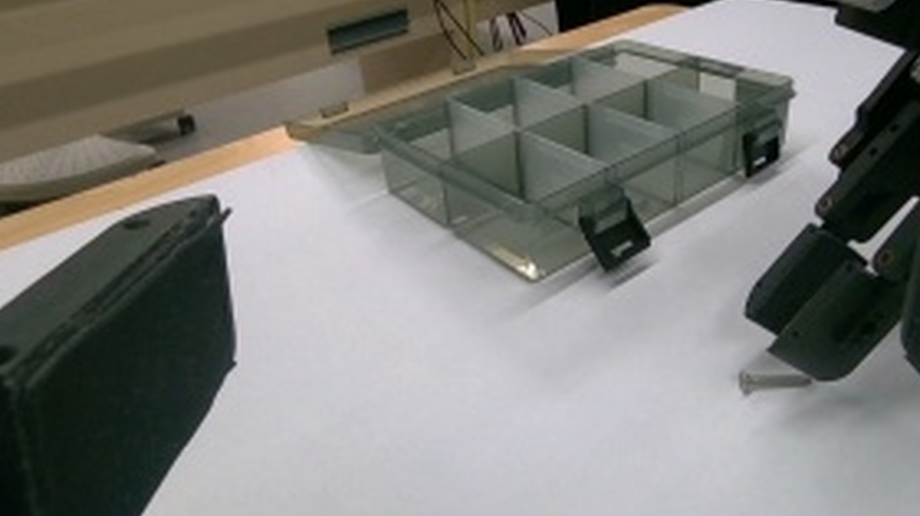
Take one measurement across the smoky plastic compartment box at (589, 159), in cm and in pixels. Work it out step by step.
Actual span ≈ 20.4 cm
Edges: (418, 209), (788, 103)
Span in the image = √((788 - 418)² + (209 - 103)²) = 385 px
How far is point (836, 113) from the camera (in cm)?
44.3
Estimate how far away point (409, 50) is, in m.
1.65
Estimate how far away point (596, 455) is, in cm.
22.5
